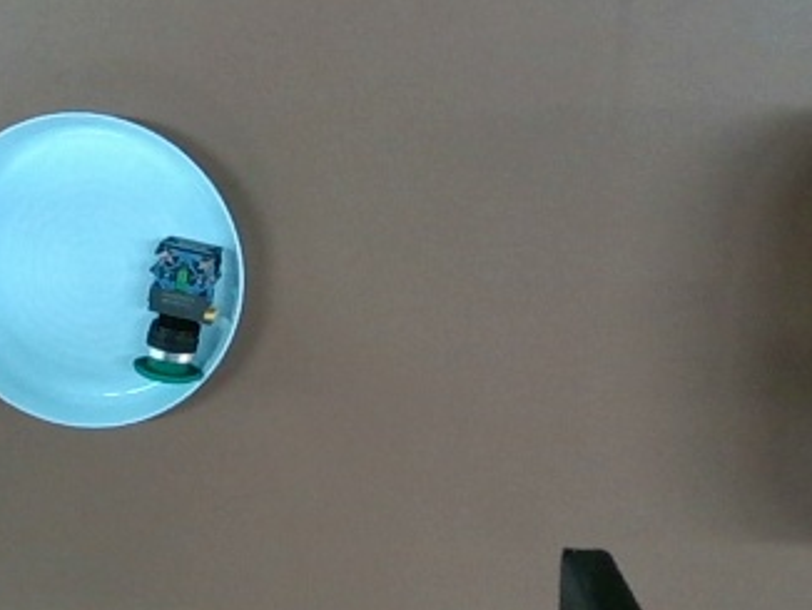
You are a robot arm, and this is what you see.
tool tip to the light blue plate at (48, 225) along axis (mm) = 405
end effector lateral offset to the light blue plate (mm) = 163 to the left
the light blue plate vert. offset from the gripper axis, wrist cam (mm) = 15 up
